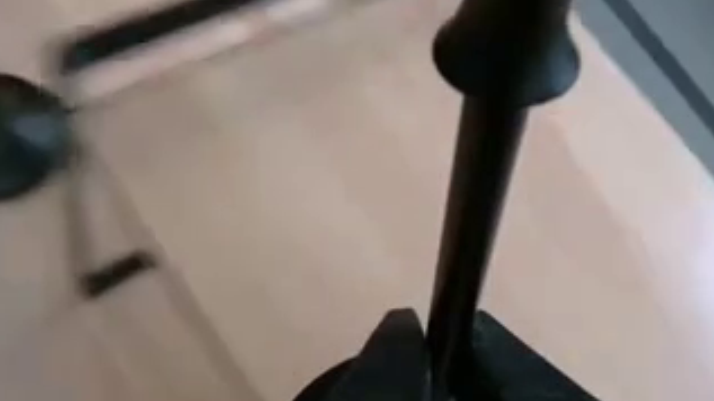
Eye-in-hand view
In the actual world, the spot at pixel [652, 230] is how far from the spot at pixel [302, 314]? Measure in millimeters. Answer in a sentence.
In the real scene, the spot at pixel [652, 230] and the spot at pixel [302, 314] are separated by 131 millimeters, point to point.
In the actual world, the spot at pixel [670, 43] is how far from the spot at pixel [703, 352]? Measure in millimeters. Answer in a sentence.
In the real scene, the spot at pixel [670, 43] and the spot at pixel [703, 352] are separated by 1793 millimeters, point to point.
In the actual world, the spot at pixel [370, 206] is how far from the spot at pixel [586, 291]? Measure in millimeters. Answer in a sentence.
In the real scene, the spot at pixel [370, 206] and the spot at pixel [586, 291] are separated by 77 millimeters, point to point.
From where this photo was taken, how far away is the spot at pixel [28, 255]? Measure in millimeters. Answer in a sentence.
Looking through the camera, the spot at pixel [28, 255] is about 339 millimeters away.
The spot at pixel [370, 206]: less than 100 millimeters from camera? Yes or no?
no
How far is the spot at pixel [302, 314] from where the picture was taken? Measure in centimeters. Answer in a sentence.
Looking through the camera, the spot at pixel [302, 314] is about 20.8 centimeters away.
